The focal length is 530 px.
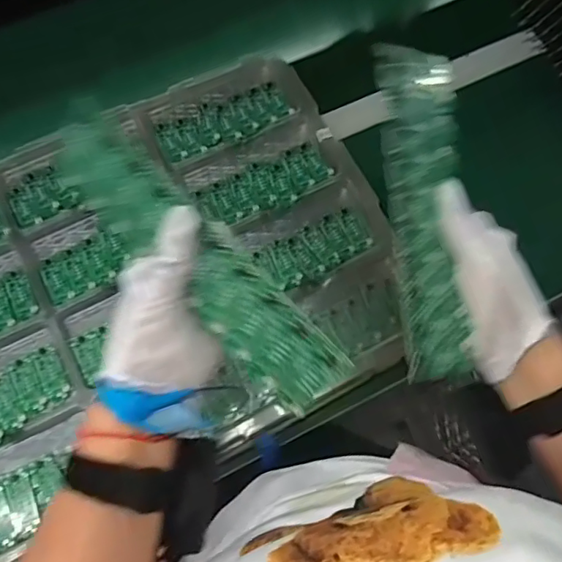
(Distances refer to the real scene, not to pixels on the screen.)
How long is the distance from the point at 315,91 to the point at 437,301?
0.825 m

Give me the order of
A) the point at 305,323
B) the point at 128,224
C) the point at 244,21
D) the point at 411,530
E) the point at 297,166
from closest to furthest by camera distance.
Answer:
the point at 411,530 → the point at 305,323 → the point at 128,224 → the point at 297,166 → the point at 244,21

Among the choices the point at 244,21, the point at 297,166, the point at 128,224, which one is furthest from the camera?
the point at 244,21

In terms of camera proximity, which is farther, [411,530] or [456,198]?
[456,198]

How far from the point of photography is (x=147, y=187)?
0.320 metres

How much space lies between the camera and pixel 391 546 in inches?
8.64

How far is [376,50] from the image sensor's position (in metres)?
0.363

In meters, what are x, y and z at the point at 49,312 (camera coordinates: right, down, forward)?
(-0.240, 0.032, 0.545)

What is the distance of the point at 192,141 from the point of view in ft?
2.035

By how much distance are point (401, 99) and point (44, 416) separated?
43.7 centimetres

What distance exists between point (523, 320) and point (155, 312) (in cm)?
24.0

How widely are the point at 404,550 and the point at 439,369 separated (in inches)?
5.99

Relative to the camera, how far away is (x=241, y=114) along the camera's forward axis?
63.8 centimetres

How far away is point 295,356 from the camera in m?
0.306

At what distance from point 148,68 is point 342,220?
1.687 feet

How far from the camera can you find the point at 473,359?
36.3 cm

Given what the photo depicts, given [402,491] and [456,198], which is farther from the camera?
[456,198]

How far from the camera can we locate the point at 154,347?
0.315 meters

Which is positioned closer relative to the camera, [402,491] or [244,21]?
[402,491]

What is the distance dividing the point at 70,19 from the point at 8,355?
549mm

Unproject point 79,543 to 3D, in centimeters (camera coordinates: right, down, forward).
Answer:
(-10.9, 14.2, 28.4)

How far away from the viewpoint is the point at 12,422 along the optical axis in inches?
20.24

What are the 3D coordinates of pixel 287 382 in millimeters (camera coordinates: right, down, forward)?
(4, 60, 311)
